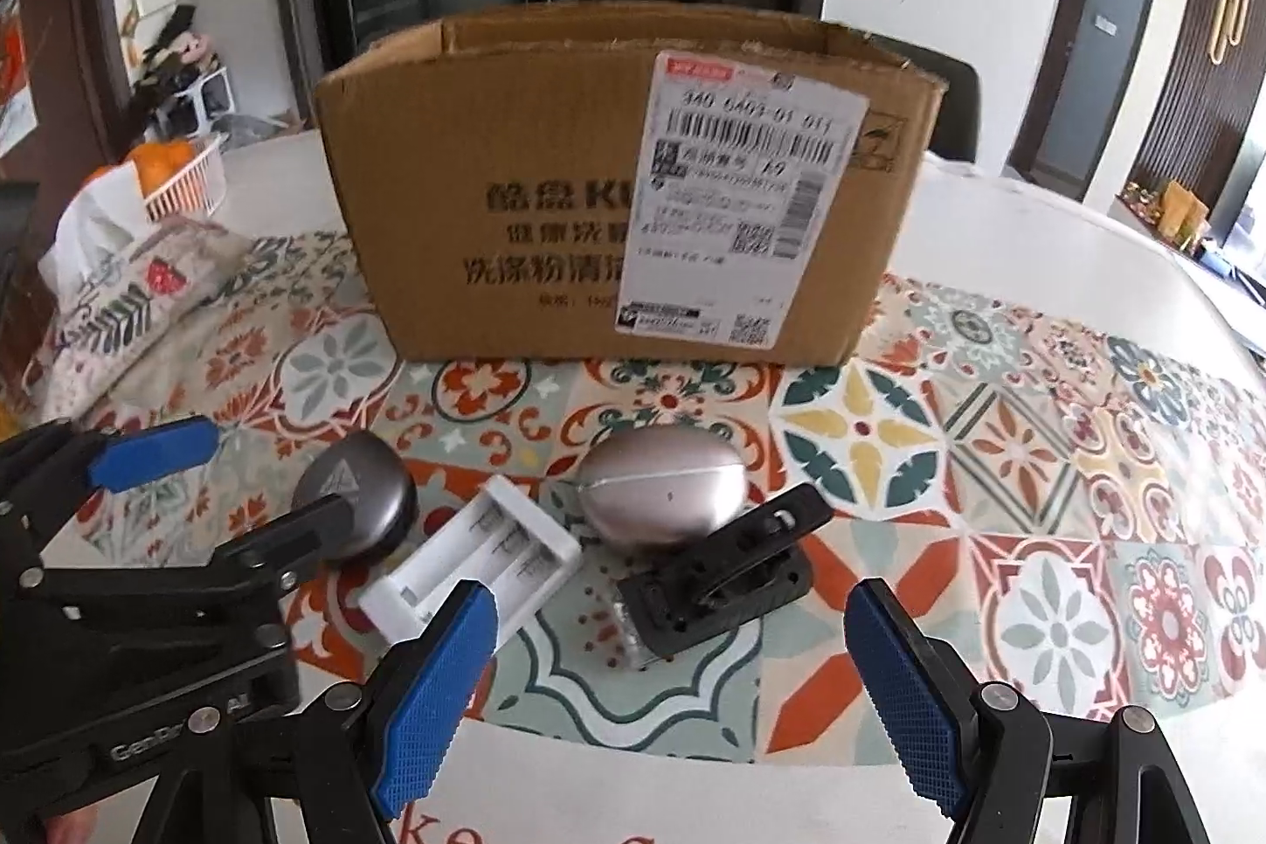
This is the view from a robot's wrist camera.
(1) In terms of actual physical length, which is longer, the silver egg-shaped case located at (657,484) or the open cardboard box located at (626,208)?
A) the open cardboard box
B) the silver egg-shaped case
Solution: A
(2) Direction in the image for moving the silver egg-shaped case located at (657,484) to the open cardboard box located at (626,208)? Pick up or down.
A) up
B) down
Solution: A
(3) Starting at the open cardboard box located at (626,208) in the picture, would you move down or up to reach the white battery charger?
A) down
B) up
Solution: A
